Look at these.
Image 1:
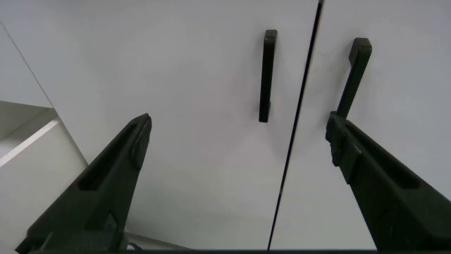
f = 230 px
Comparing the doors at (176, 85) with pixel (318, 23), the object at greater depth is the doors at (176, 85).
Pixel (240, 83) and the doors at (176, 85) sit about 8.4 cm from each other.
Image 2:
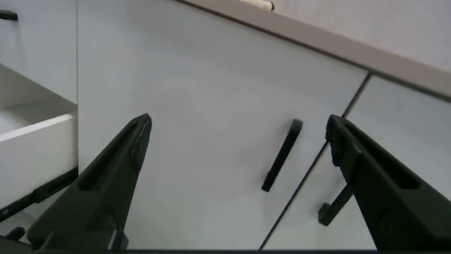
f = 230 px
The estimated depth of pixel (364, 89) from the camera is 25.0 cm.
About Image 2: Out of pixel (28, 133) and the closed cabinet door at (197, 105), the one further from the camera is pixel (28, 133).
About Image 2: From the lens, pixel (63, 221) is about 6.4 cm away.
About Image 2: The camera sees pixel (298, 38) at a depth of 24.2 cm.
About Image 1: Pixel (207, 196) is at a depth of 42.4 cm.
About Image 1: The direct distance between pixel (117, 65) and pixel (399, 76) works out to 32.3 cm.
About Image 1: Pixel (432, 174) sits 27.4 cm from the camera.
